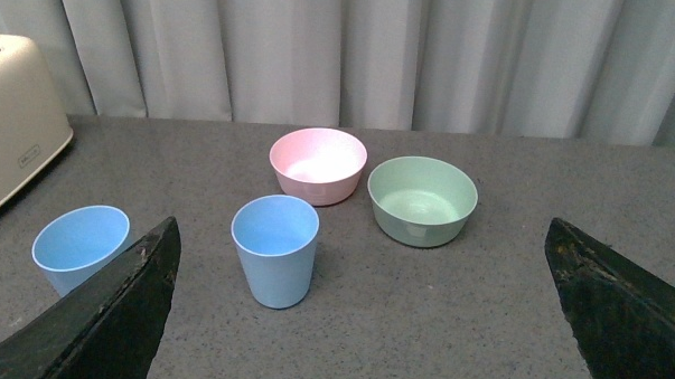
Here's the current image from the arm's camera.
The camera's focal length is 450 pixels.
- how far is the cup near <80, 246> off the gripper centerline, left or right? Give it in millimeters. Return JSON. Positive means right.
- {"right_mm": -222}
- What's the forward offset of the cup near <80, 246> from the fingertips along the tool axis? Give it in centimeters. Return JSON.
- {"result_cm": 21.6}
